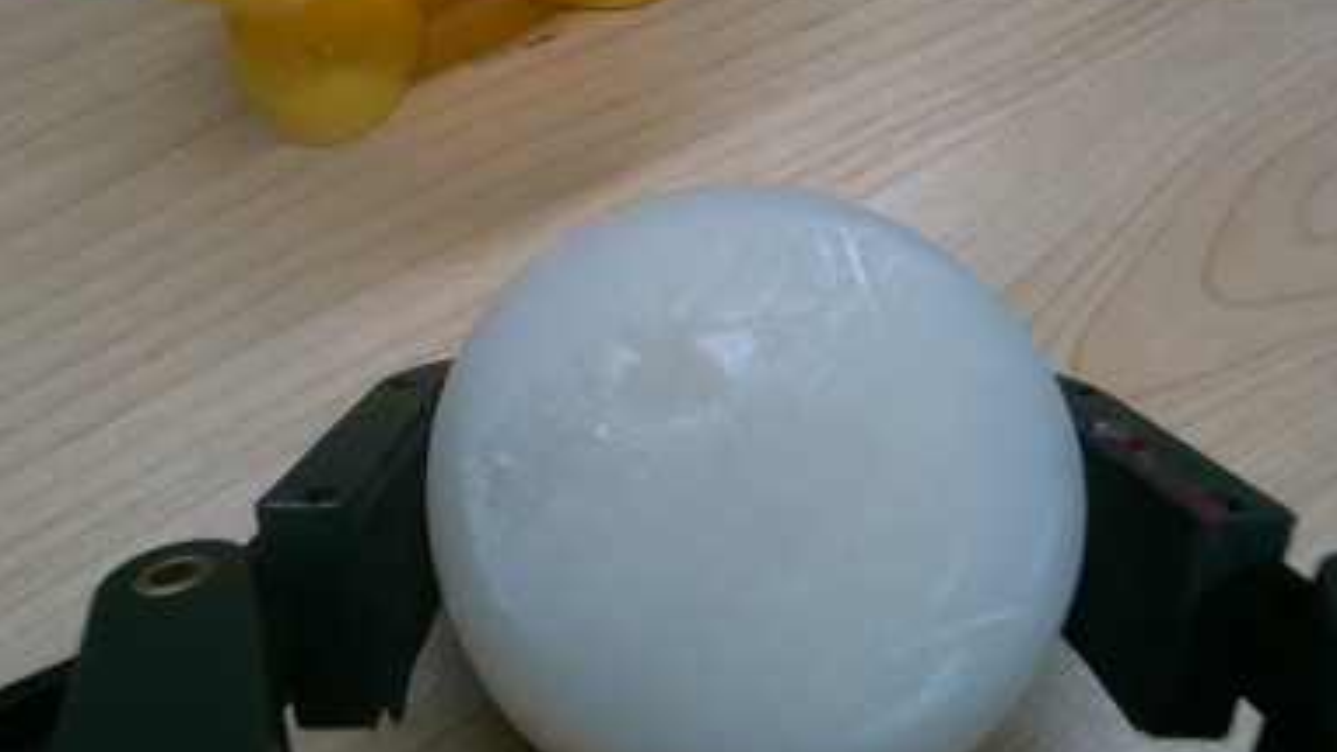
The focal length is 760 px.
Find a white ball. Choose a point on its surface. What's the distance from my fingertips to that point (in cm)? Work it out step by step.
Where the fingertips would meet: at (723, 411), depth ~ 11.2 cm
White ball: at (754, 466), depth ~ 6.8 cm
Ahead = object depth - fingertip depth = 6.8 - 11.2 = -4.4 cm
Right of the fingertips ~ -0.1 cm
Down from the fingertips ~ 0.2 cm
Total distance = sqrt(ahead**2 + right**2 + down**2) = sqrt((-4.4)**2 + (-0.1)**2 + 0.2**2) = 4.4 cm
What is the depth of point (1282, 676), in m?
0.063
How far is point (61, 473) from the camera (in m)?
0.109
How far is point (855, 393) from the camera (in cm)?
7.0
